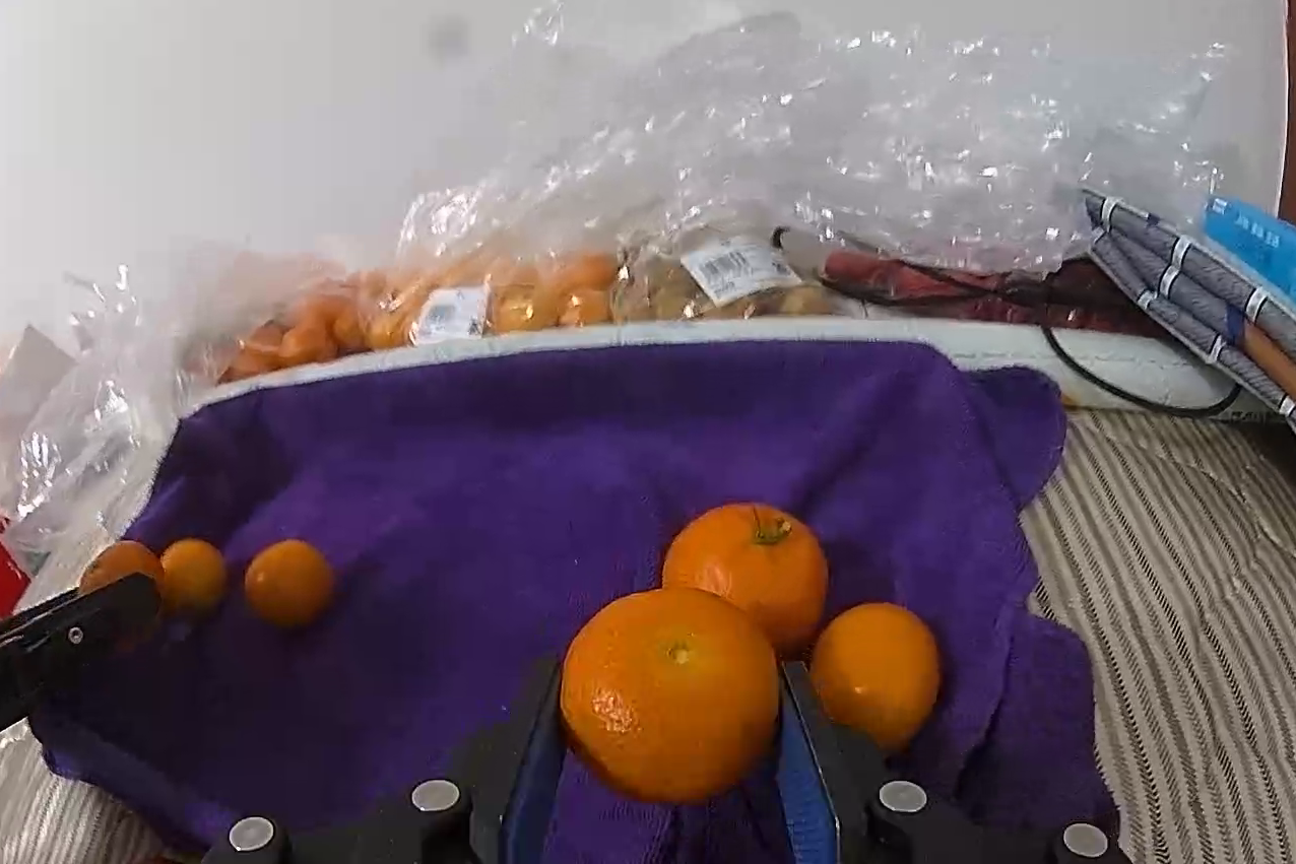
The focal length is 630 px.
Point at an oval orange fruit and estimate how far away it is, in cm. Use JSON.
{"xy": [669, 682], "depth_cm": 9.8}
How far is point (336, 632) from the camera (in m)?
0.191
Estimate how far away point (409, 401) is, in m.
0.262
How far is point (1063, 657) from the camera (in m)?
0.115
